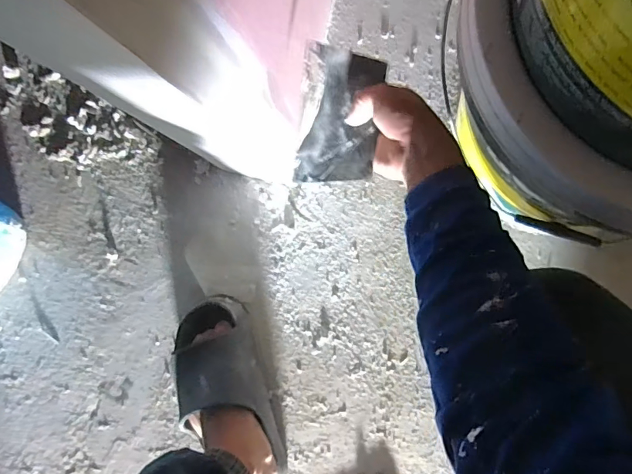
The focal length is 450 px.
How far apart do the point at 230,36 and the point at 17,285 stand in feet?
1.874

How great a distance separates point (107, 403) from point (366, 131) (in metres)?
0.557

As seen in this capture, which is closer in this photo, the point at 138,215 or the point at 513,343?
the point at 513,343

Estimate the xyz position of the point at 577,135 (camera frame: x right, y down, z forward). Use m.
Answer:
(0.167, -0.065, 0.272)

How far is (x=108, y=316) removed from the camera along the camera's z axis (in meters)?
0.702

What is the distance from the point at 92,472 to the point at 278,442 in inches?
11.32

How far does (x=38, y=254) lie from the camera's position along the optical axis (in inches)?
29.05

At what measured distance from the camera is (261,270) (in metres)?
0.657

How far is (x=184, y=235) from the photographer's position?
680 millimetres

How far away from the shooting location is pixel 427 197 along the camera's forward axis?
1.220 feet

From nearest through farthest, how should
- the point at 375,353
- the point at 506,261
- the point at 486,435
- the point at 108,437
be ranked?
the point at 486,435, the point at 506,261, the point at 375,353, the point at 108,437

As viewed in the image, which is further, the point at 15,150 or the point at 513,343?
the point at 15,150

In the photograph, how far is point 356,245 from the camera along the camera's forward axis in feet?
2.090

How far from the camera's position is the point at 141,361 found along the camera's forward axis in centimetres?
68.5

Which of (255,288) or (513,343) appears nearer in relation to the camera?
(513,343)

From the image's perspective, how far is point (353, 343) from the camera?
627 millimetres

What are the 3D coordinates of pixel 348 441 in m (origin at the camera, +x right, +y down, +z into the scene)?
(0.046, 0.282, 0.617)

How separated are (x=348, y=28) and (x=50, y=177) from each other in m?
0.515

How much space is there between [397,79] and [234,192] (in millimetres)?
289

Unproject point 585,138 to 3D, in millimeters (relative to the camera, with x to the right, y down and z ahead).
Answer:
(169, -62, 267)

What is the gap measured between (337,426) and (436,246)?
38.8 centimetres

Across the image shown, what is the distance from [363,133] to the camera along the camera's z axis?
0.459m

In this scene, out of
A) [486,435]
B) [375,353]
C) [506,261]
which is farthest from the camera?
[375,353]
